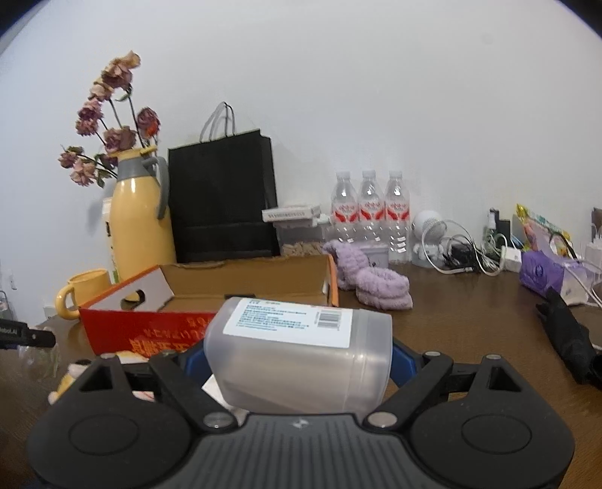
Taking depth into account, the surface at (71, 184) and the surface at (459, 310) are 122.4 centimeters apart.
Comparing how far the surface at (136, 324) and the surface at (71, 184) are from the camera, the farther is the surface at (71, 184).
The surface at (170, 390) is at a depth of 6.6 centimeters.
